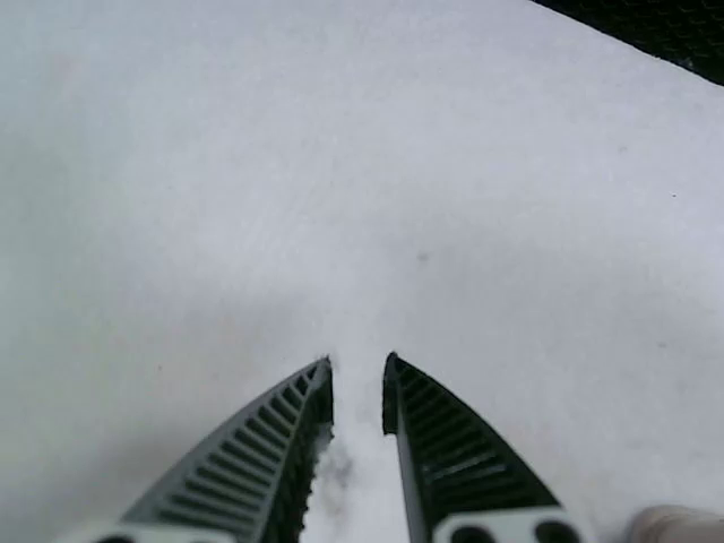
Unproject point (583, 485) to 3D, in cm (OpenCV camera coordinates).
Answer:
(7.5, 7.2, 17.3)

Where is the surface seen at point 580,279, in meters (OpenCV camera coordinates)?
(0.089, 0.003, 0.208)

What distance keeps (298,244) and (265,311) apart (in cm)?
2.9

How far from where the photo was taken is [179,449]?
156mm

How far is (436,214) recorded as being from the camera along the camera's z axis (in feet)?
0.687

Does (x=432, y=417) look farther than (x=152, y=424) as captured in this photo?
No

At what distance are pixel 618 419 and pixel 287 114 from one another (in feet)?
0.576

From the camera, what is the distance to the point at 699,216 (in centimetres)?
23.2

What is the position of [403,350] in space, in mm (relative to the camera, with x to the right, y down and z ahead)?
(15, 28, 183)

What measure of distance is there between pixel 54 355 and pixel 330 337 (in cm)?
8.7

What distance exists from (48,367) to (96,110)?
103mm

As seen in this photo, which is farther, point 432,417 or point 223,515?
point 432,417

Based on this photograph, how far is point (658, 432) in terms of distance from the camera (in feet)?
0.610

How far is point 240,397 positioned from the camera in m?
0.165

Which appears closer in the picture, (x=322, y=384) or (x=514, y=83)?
(x=322, y=384)

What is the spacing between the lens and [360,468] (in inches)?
6.44

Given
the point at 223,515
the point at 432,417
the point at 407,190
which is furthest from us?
the point at 407,190

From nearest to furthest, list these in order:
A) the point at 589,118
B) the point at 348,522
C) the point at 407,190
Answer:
1. the point at 348,522
2. the point at 407,190
3. the point at 589,118

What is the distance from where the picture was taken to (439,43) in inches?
9.84

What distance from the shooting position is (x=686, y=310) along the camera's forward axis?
0.210m

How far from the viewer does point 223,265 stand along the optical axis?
0.184 meters

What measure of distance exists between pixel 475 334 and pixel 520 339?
0.058ft

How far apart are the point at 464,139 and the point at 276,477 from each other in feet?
0.589
